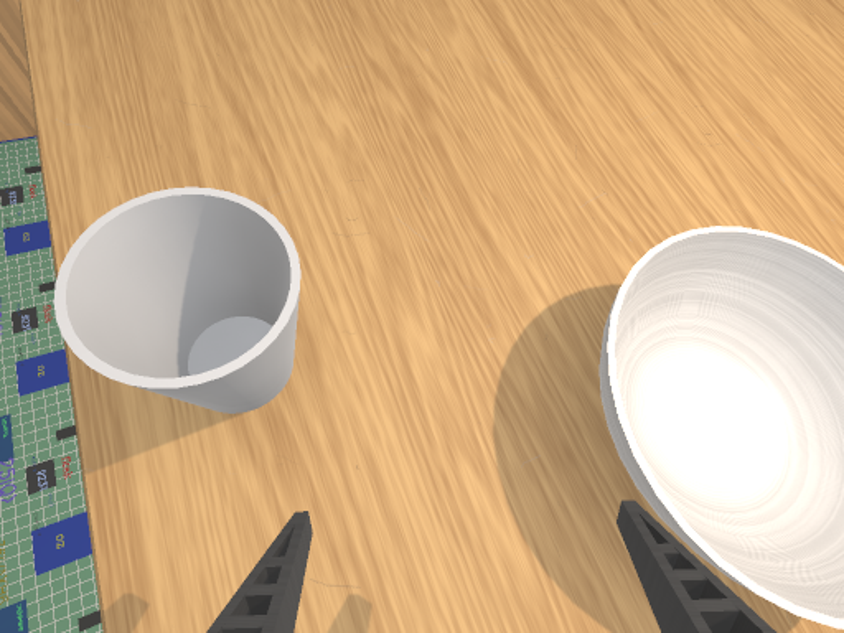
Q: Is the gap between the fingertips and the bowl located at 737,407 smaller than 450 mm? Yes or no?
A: yes
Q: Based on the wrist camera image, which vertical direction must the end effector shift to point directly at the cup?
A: up
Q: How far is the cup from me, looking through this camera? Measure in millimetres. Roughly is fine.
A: 192 mm
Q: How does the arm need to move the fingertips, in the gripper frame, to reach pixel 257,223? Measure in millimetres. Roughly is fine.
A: left: 67 mm / up: 55 mm / forward: 77 mm
